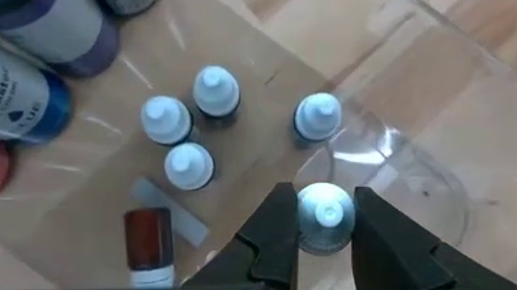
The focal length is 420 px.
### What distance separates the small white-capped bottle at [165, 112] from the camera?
15.1 centimeters

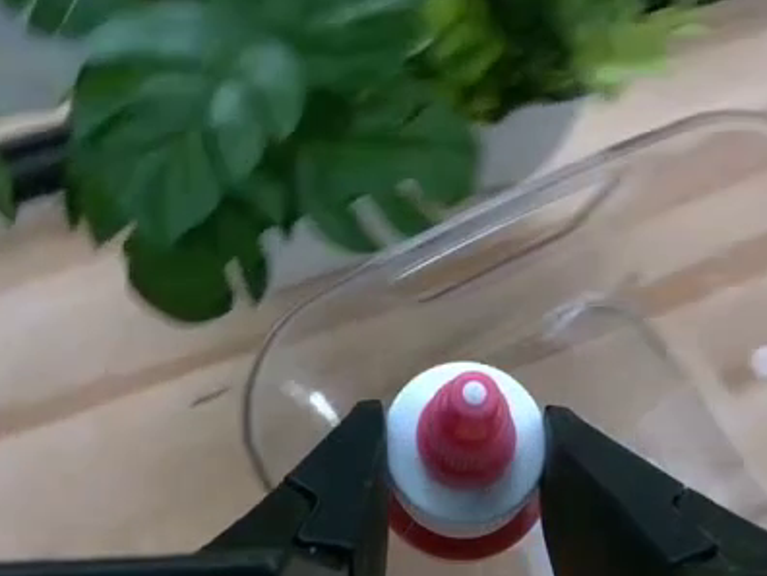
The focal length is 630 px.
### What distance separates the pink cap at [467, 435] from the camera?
8.9 centimeters

